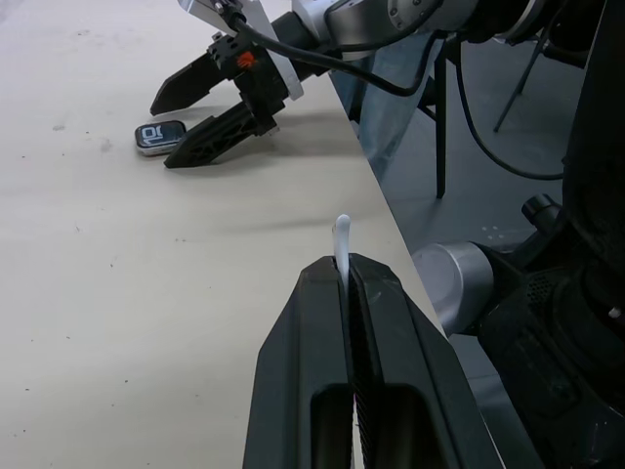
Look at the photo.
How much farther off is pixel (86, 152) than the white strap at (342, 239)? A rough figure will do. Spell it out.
twenty-one centimetres
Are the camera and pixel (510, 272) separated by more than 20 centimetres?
yes
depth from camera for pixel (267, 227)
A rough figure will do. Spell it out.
twenty-six centimetres
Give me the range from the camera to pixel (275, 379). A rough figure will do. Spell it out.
six centimetres
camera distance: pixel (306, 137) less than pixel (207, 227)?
no
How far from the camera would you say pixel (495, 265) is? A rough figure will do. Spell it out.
thirty-nine centimetres
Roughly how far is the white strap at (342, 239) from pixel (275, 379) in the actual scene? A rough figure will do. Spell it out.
four centimetres
